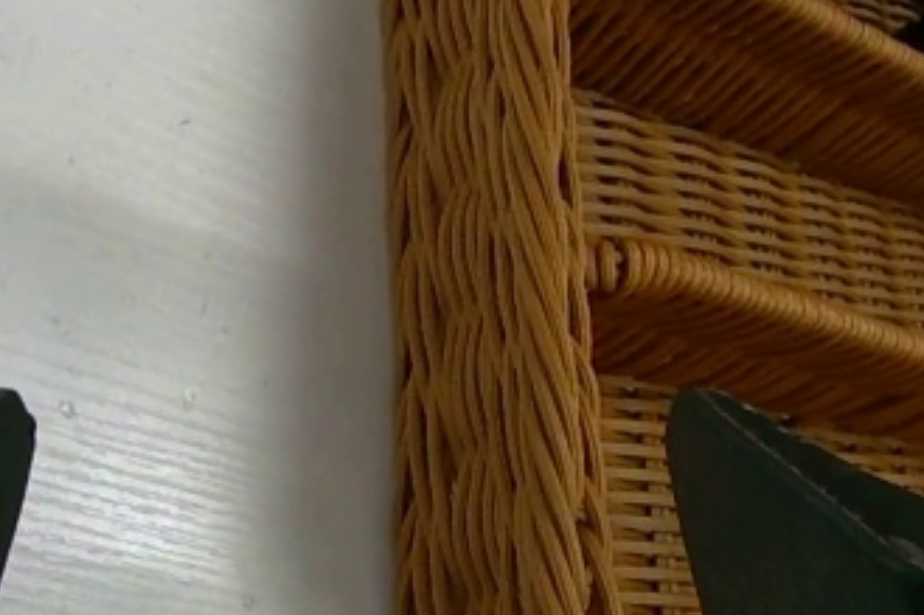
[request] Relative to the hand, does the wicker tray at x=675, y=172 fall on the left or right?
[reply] My answer: right.
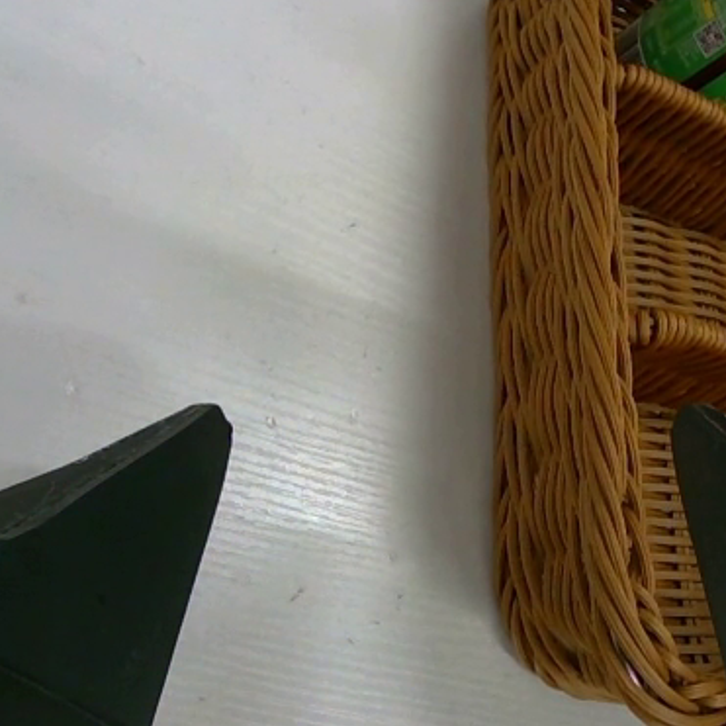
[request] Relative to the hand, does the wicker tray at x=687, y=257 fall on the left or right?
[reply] My answer: right.
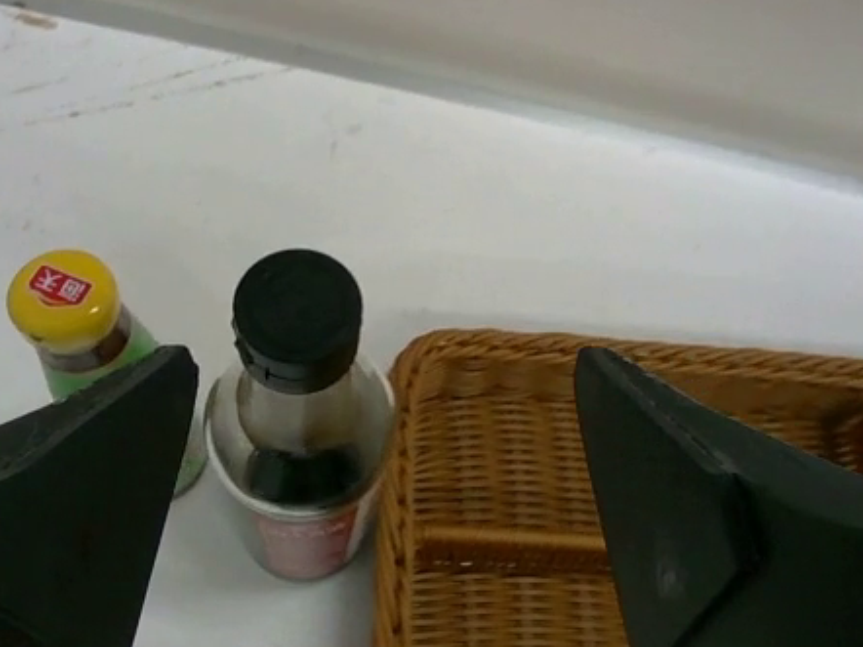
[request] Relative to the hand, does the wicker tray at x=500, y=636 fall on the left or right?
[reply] My answer: right.
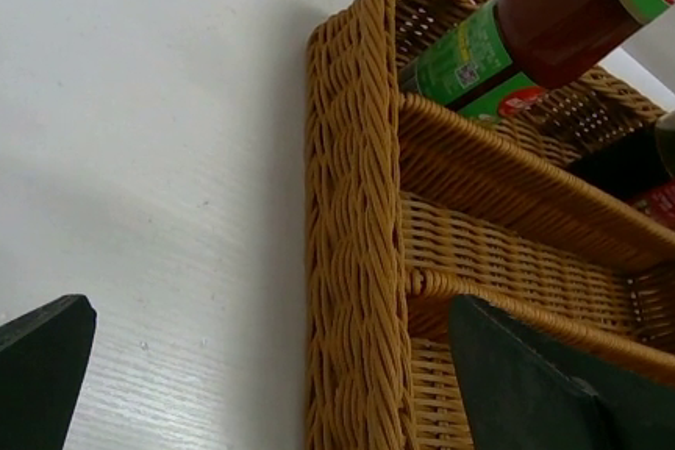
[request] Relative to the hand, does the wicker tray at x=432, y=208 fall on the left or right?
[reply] My answer: right.
